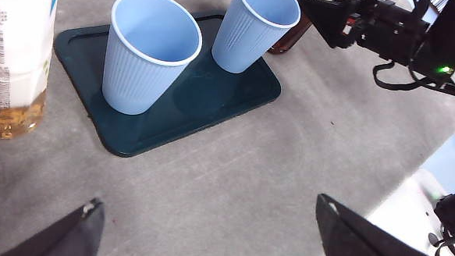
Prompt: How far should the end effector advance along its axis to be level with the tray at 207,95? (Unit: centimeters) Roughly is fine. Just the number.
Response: 33

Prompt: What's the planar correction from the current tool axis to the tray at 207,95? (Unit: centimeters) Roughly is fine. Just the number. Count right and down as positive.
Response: [-1, 6]

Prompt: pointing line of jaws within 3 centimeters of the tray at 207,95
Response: no

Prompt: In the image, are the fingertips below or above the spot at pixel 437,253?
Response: above

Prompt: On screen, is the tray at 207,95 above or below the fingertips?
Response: above

